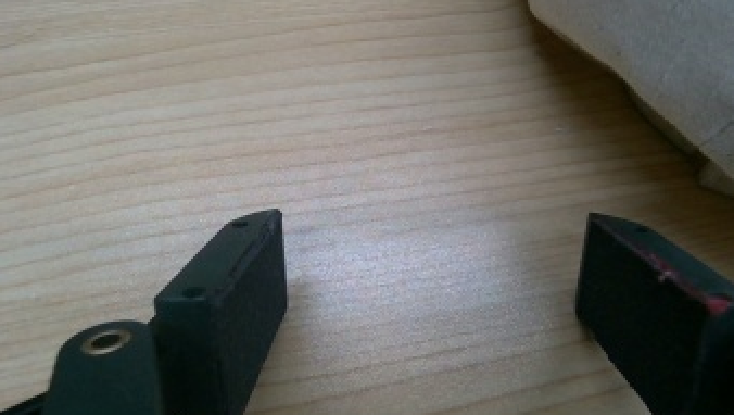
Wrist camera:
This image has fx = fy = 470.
Tell me the depth offset from the point at <619, 3> to the point at <287, 183>. (Unit: m) Leave out the unit.
0.031
How far apart, point to point, are the point at <218, 227> and the cream cloth hat at <722, 77> (m)? Leave out the unit.
0.104
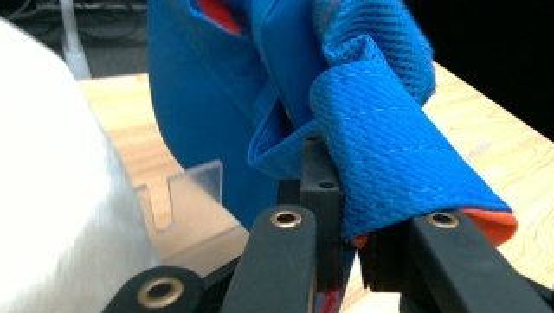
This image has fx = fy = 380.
Tell me the depth offset from the point at <25, 68> to the point at <96, 2>. (Unit: m) Leave out the unit.
1.960
How far apart, point to point, are the point at <139, 85> and the point at <25, 68> (m)? Leave out the unit.
0.237
